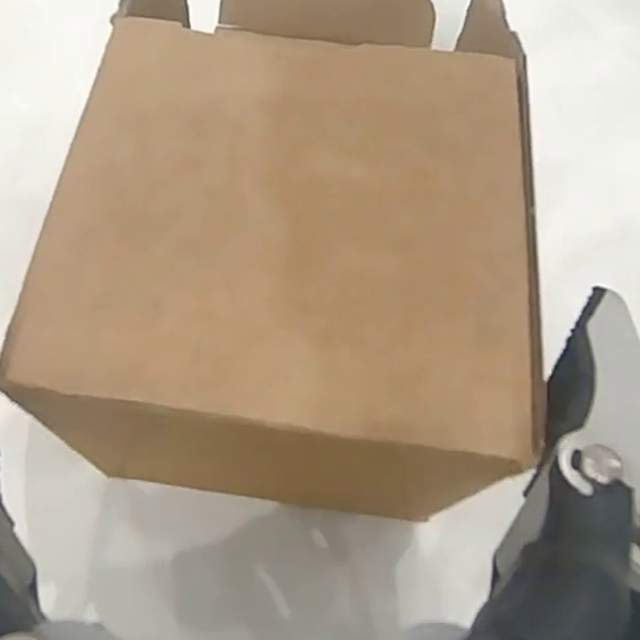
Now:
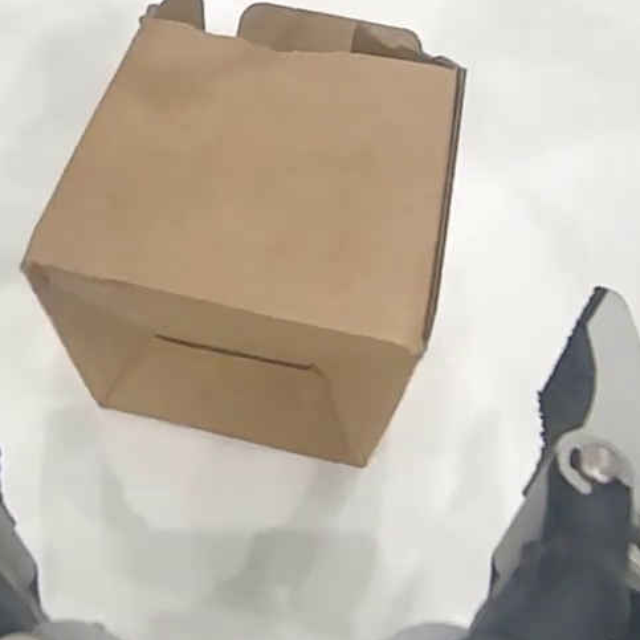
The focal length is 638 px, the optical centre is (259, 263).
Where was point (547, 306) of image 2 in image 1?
hidden
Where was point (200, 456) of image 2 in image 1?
hidden
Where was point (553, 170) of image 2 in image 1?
out of view
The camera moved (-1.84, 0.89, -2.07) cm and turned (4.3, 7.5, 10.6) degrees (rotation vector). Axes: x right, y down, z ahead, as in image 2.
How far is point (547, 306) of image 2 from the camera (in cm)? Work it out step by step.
Match in image 1: hidden, so can't triangulate
Estimated depth ~ 21.2 cm
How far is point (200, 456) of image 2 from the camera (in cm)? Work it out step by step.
Match in image 1: hidden, so can't triangulate
Estimated depth ~ 18.3 cm
